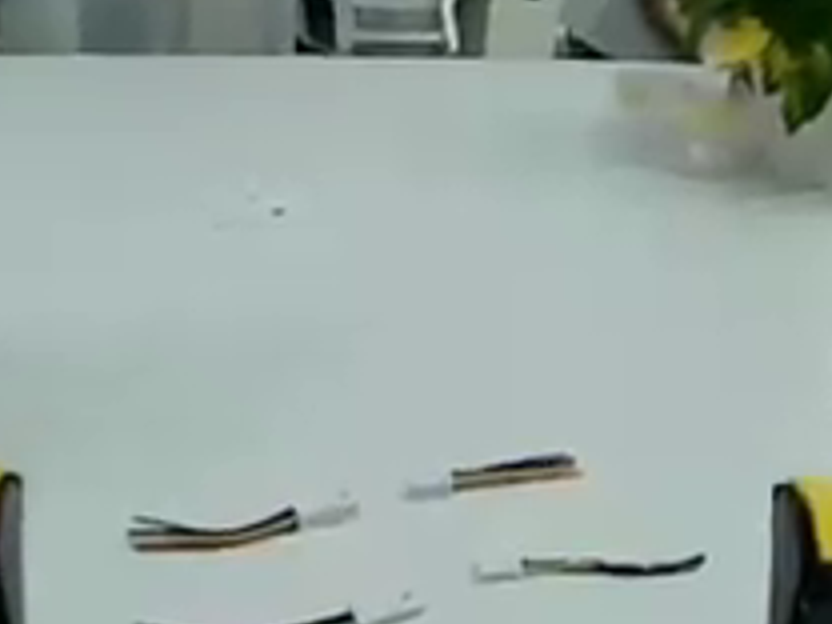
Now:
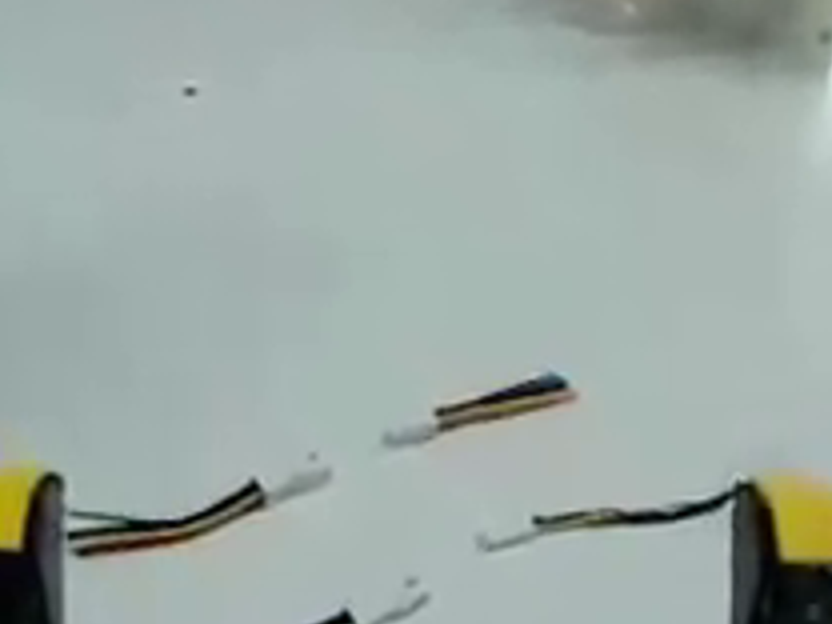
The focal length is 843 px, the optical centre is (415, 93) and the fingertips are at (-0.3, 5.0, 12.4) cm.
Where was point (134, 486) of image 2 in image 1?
[177, 502]
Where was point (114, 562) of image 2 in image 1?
[160, 558]
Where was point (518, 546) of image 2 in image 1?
[511, 580]
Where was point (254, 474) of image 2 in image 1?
[291, 502]
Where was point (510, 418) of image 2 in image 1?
[520, 484]
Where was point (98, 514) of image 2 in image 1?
[147, 518]
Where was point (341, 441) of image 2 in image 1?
[369, 485]
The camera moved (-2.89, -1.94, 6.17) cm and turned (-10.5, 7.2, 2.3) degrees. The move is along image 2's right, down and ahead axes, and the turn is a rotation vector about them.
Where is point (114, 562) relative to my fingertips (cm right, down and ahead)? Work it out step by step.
In image 1: (160, 558)
Lens distortion: significant, but it mostly cancels in the depth
Corrected for the turn = (160, 558) rotated by (10.5, -7.2, -2.3) degrees = (81, 399)
Disparity in y = 399 − 562 = -163 px
Pixels from centre = 399 − 93 = 306 px
Depth = (focal length × move down − pixels from centre × move ahead) / disparity = (843 × (-1.94) − 306 × 6.17) / (-163) = (-1635.42 − 1888.02) / (-163) = -3523.44 / (-163) = 21.6 cm
Right of the camera ≈ -9.2 cm
Down from the camera ≈ 14.2 cm
From the fingertips = (right, down, depth) − fingertips = (-9.2, 14.2, 21.6) − (-0.3, 5.0, 12.4) = (-8.9, 9.2, 9.2) cm
Between the fingers? no
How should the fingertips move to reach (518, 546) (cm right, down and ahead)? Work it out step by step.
In image 1: (511, 580)
Lens distortion: too large to triangulate
Depth ≈ 24.5 cm
Right of the camera ≈ 3.3 cm
Down from the camera ≈ 14.7 cm
From the fingertips = (right, down, depth) − fingertips = (3.3, 14.7, 24.5) − (-0.3, 5.0, 12.4) = (3.6, 9.7, 12.1) cm
Between the fingers? no
